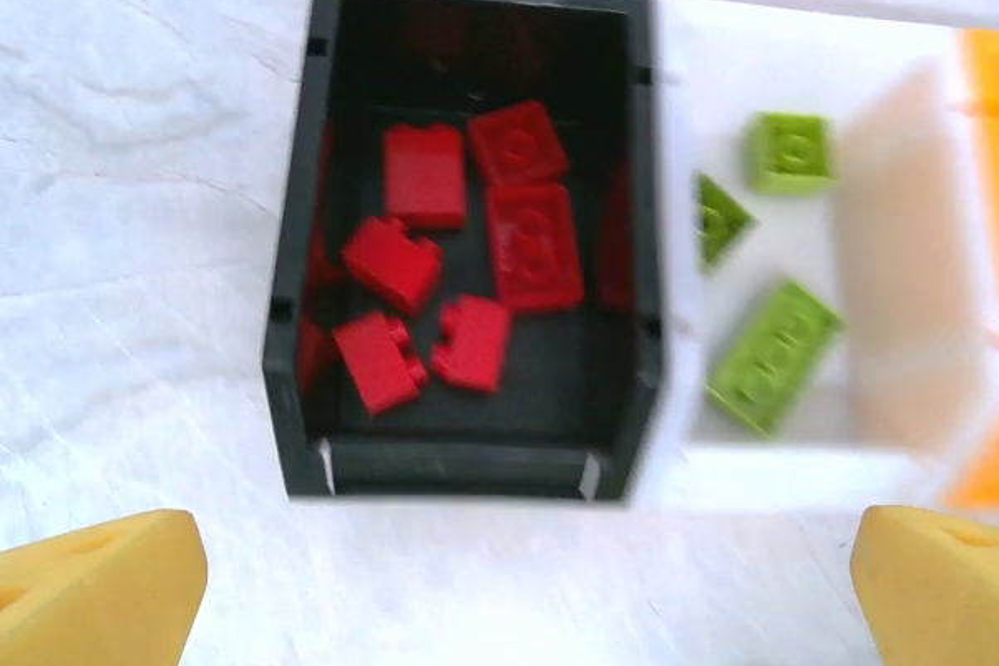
As a diptych made by cutting this image in two, which panel omits the lime green lego at 760,374, right or left?
Left.
Compared with the lime green lego at 760,374, does the lime green brick at 724,220 have more room between it and the photo's top edge?
No.
If this photo were flipped top-to-bottom, on which side would the lime green brick at 724,220 appear, left or right?
Right.
